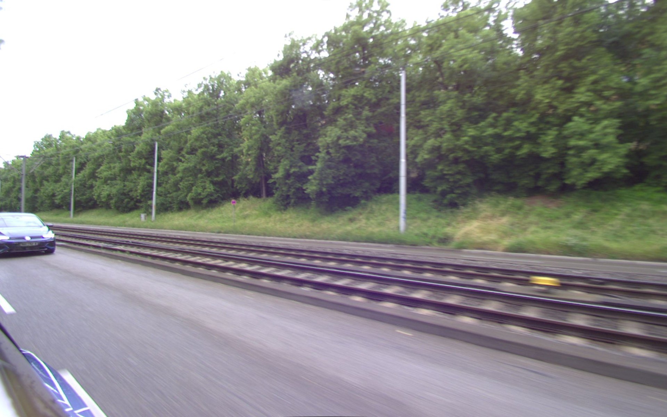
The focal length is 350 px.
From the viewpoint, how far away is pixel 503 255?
17.1 metres

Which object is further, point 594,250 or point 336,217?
point 336,217

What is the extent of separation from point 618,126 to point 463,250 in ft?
30.4

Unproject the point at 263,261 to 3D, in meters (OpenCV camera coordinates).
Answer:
(-2.23, 1.79, 11.84)

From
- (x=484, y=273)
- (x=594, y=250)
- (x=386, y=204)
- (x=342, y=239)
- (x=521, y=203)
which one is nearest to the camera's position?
(x=484, y=273)

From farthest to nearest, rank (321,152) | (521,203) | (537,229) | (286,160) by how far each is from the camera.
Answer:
(286,160), (321,152), (521,203), (537,229)

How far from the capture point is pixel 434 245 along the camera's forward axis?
20.1m

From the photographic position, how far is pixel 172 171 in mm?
47122

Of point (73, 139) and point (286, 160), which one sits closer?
point (286, 160)

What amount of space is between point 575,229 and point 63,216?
271 ft

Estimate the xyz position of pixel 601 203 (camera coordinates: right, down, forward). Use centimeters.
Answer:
(1403, -17, 1782)

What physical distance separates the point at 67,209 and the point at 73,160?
9078 mm

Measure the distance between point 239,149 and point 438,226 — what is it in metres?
25.0

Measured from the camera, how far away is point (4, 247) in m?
12.2

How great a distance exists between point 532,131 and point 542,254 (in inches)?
297

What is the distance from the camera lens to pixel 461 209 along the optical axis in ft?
72.7

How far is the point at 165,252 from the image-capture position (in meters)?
14.0

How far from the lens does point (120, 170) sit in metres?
53.2

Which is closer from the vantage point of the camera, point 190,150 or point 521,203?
point 521,203

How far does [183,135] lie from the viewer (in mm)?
44081

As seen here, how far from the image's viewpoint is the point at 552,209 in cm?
1934

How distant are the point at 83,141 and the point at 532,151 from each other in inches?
3034

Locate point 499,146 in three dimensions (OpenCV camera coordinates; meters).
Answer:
(10.48, -3.61, 21.20)
